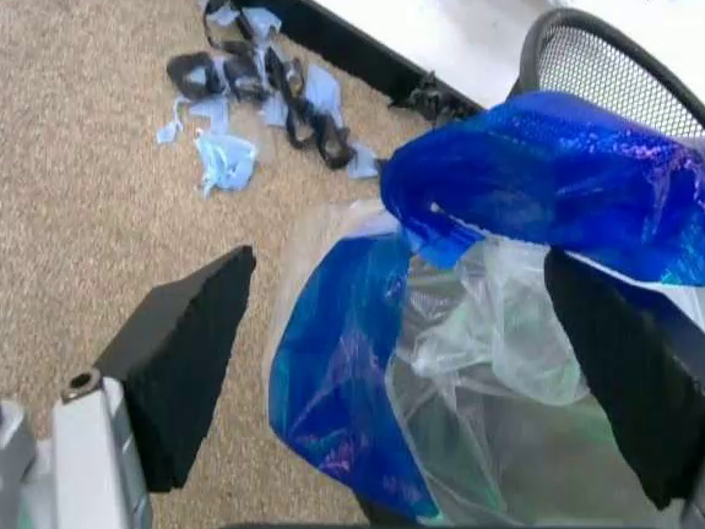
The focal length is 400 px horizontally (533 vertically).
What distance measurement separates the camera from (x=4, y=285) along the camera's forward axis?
0.303 m

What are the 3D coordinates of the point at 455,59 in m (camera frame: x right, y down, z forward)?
(0.136, -0.203, 0.516)

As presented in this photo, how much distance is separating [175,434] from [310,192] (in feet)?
1.176

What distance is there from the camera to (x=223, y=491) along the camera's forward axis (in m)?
0.308

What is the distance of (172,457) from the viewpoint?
8.9 centimetres

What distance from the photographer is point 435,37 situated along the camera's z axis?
19.74 inches

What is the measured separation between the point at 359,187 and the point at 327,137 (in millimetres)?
58

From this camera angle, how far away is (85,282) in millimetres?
324

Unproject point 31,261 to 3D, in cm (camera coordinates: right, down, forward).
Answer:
(-24.9, -0.2, 31.5)

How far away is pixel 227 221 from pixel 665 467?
1.203 feet

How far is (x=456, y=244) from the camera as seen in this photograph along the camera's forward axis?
0.116 metres

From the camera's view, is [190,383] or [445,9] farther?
[445,9]

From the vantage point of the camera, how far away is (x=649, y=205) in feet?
0.281

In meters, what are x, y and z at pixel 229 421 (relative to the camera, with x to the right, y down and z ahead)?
(-0.099, 0.096, 0.328)

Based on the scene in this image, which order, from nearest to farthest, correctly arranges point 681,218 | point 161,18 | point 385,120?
1. point 681,218
2. point 161,18
3. point 385,120

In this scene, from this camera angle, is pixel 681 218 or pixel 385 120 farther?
pixel 385 120

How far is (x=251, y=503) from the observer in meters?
0.312

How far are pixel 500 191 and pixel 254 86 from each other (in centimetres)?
41.4

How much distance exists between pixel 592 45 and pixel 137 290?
36.0cm

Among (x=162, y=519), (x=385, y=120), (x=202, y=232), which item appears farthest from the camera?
(x=385, y=120)

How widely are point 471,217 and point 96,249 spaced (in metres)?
0.336

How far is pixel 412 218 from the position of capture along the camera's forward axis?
0.115 meters

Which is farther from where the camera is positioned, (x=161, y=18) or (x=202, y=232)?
(x=161, y=18)
